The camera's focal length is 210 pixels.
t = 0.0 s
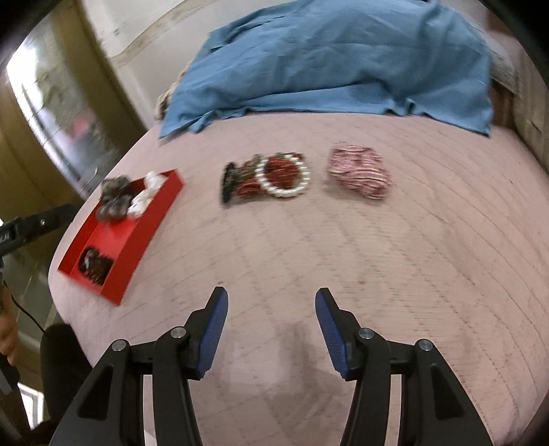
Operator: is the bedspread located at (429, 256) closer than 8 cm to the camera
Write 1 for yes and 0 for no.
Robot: 0
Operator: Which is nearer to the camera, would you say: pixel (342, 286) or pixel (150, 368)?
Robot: Pixel (150, 368)
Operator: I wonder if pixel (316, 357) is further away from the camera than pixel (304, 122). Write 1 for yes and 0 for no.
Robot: 0
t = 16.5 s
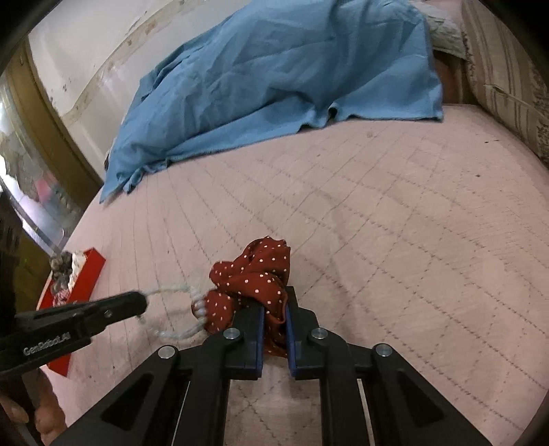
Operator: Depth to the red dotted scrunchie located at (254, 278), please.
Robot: 11.5 cm
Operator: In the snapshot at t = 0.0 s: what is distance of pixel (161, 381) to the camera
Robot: 4.9 cm
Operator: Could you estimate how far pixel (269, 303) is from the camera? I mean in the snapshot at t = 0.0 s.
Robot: 17.8 cm
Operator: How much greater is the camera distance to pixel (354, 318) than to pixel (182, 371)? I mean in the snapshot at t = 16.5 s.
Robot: 6.4 cm
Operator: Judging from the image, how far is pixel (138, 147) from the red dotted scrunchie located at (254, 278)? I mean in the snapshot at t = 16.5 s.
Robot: 58.9 cm
